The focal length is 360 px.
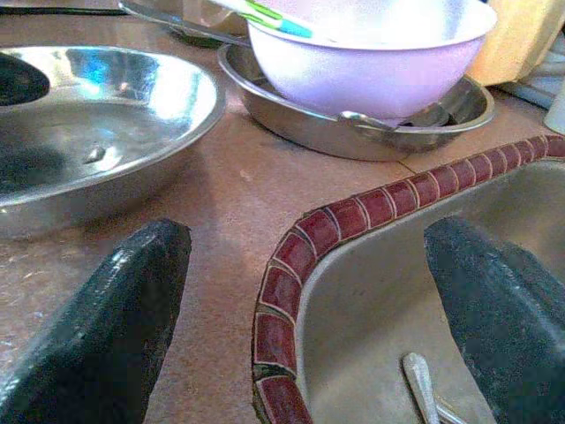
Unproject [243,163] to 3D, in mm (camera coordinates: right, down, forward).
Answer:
(-22, -24, 193)

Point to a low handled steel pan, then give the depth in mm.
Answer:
(354, 132), 184 mm

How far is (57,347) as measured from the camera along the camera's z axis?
5.3 centimetres

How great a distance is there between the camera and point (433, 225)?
97mm

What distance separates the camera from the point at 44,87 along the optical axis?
0.592ft

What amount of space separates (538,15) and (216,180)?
27.3 centimetres

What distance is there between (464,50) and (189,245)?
6.57 inches

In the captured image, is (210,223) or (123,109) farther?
(123,109)

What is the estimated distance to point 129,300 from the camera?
0.211 feet

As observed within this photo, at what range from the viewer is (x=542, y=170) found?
0.26 metres

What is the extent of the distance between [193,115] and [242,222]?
0.204ft

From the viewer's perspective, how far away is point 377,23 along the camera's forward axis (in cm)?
26.4

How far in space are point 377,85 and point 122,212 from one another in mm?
136

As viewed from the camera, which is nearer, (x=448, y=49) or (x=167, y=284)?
(x=167, y=284)

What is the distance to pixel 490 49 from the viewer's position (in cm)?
26.5

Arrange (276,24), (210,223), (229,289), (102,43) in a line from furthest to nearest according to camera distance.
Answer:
(102,43)
(276,24)
(210,223)
(229,289)

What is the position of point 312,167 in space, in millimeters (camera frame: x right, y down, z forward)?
(16, -23, 199)

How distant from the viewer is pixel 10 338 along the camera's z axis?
10.4 centimetres
